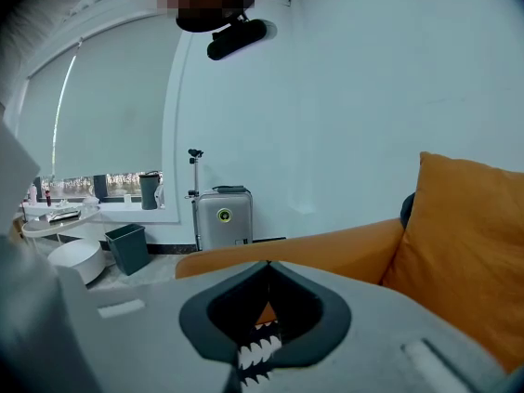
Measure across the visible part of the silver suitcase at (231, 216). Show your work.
True size ≈ 31.0 cm
Opposite edges: (196, 219), (251, 215)
Apparent size = √((251 − 196)² + (219 − 215)²) = 55 px
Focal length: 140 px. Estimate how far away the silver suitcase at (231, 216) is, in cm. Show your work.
Distance = focal length × true size / apparent size = 140 × 31.0 / 55 = 78.9 cm
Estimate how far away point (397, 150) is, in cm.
41.3
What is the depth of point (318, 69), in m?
0.742
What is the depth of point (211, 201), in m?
0.712
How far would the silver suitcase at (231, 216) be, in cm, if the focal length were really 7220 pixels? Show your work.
Distance = focal length × true size / apparent size = 7220 × 31.0 / 55 = 4069.5 cm
